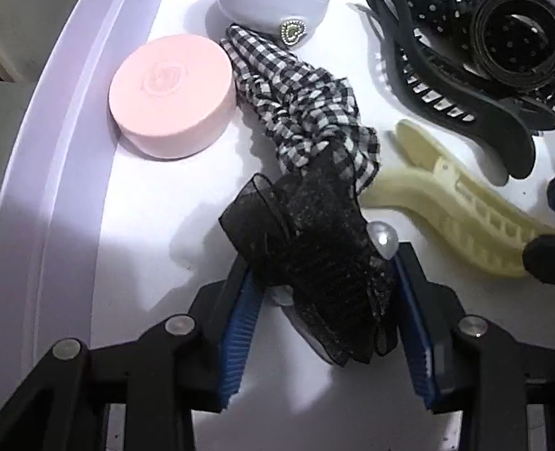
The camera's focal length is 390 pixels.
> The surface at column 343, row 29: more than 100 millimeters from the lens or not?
Yes.
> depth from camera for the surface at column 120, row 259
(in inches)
Looks like 5.4 inches.
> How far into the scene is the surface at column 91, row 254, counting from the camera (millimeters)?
Somewhere near 134 millimeters.
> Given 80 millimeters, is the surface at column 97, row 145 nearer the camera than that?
No.
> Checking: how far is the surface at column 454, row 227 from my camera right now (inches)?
Around 4.7 inches.
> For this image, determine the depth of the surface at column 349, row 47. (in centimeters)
Approximately 16.1 centimeters.
